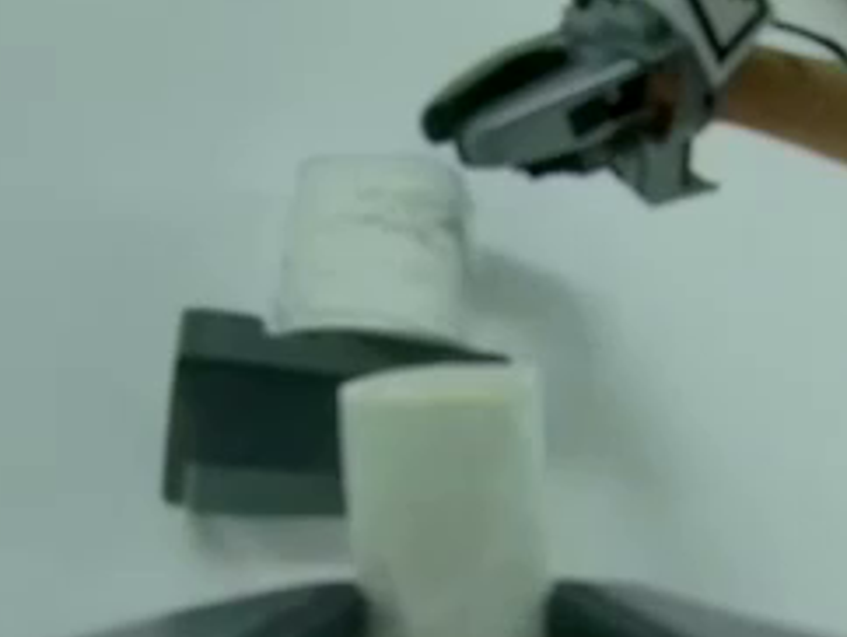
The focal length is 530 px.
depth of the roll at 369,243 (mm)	243
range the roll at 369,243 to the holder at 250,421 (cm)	12.9
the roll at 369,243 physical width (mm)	93
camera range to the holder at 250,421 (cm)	28.8
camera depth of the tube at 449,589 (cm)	8.8
